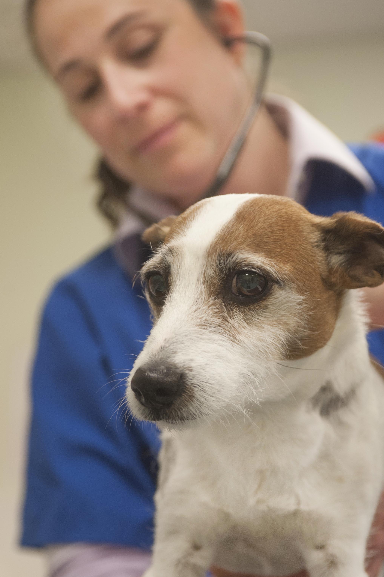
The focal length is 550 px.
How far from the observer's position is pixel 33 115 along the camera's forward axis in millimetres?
2443

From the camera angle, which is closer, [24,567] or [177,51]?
[177,51]

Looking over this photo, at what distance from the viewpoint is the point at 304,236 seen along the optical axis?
419mm

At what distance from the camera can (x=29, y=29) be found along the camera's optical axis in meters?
1.10

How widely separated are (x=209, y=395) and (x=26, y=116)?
2.65 metres

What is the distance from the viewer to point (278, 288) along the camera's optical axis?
415mm

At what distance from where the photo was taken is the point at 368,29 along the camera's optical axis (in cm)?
245

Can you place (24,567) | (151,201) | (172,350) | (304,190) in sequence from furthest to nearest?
(24,567), (151,201), (304,190), (172,350)

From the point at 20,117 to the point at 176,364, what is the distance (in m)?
2.68

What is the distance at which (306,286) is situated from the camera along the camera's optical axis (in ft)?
1.37

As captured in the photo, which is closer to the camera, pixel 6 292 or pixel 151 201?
pixel 151 201

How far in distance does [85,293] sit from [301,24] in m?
1.92

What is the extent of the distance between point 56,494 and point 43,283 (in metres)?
1.90

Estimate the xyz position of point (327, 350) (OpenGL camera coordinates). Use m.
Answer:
(0.11, -0.05, -0.45)

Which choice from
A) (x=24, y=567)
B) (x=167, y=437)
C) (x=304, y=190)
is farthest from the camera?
(x=24, y=567)

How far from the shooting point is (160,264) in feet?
1.44

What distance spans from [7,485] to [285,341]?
2.51 metres

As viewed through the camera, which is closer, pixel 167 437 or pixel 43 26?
pixel 167 437

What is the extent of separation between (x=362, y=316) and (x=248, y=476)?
0.55 ft

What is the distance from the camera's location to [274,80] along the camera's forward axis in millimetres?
2213

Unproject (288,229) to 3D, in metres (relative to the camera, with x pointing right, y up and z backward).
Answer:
(0.07, 0.04, -0.42)

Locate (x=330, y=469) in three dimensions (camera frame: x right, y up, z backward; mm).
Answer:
(111, -145, -437)

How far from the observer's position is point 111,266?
3.73 feet
